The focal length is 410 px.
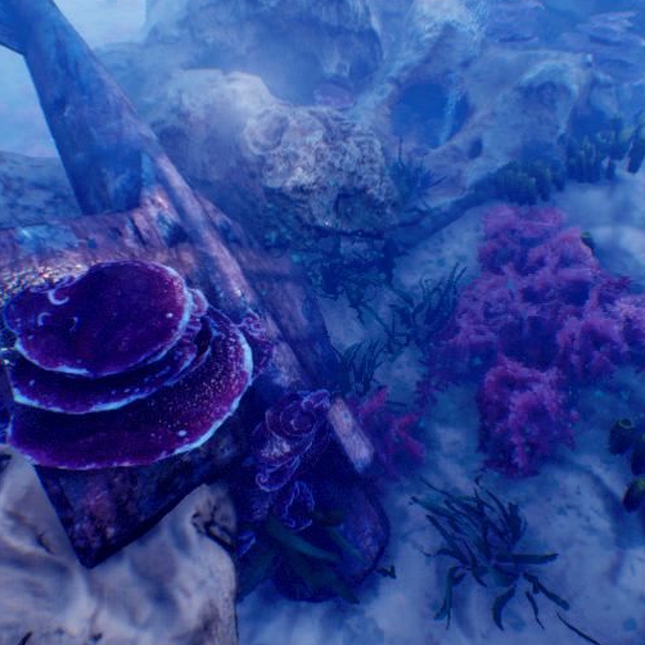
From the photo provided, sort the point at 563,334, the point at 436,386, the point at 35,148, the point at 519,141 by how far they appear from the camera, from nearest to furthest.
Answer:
1. the point at 563,334
2. the point at 436,386
3. the point at 519,141
4. the point at 35,148

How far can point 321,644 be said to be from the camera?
4.25 m

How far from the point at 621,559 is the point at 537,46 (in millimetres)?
10880

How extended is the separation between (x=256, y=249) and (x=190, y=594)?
420cm

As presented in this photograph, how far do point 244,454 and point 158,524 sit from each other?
1019 mm

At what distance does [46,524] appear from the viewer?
2941mm

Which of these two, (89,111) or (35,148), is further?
(35,148)

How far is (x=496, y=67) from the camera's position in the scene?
8439mm

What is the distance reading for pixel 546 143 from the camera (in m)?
7.16

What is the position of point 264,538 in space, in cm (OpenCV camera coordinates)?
(-57, 212, 410)

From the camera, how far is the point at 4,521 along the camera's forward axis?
281 cm

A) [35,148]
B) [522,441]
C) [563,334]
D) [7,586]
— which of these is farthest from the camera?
[35,148]

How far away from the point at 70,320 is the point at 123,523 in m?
1.50

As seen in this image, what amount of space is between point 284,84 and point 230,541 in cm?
810

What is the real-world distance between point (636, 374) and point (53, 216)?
7891 mm

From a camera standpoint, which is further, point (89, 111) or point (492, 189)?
point (492, 189)

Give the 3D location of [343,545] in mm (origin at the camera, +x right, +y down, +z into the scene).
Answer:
(208, 2175, 4097)

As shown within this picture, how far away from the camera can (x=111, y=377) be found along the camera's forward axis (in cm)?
285

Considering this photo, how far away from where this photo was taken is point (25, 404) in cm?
283

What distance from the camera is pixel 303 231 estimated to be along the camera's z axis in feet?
17.6

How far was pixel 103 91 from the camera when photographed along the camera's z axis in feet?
17.0

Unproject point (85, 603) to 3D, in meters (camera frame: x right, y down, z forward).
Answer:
(-1.48, 1.75, 2.62)

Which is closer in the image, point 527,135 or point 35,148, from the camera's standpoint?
point 527,135
